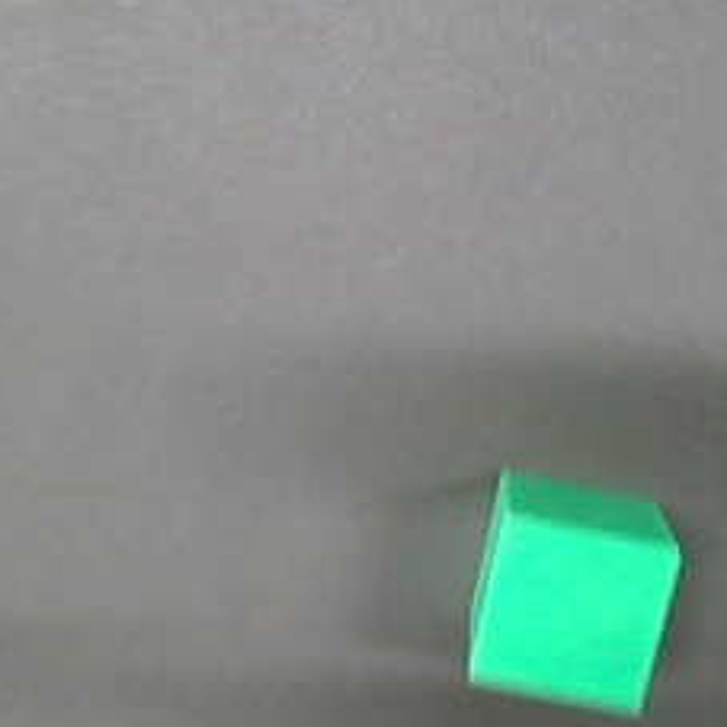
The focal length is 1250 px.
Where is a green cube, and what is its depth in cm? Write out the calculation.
Location: (581, 562)
Opposite edges: (478, 574), (663, 614)
Span in the image = √((663 − 478)² + (614 − 574)²) = 189 px
True span ≈ 3.7 cm
Distance from the camera = focal length × true span ÷ span in the image = 1250 × 3.7 ÷ 189 = 24.5 cm
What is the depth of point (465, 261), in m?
0.261
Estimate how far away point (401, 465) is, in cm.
27.2
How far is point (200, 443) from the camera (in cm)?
27.1
